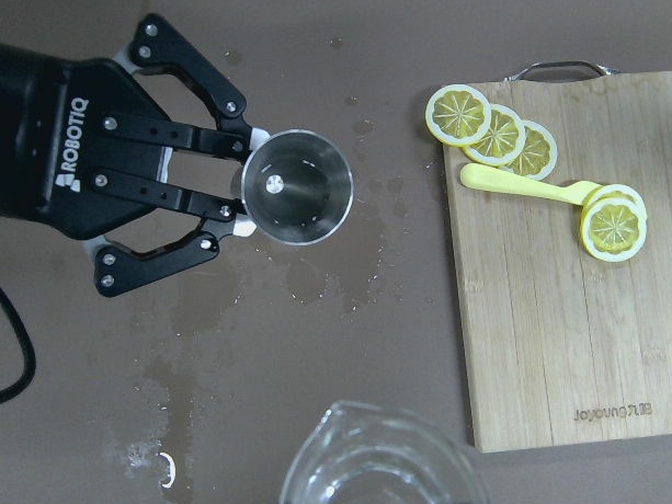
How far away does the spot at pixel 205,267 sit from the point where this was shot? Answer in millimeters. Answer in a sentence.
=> The range from the camera to the spot at pixel 205,267 is 457 millimeters.
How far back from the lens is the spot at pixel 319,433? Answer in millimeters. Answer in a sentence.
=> The spot at pixel 319,433 lies at roughly 445 millimeters from the camera.
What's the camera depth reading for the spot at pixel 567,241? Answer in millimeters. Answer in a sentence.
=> The spot at pixel 567,241 has a depth from the camera of 455 millimeters.
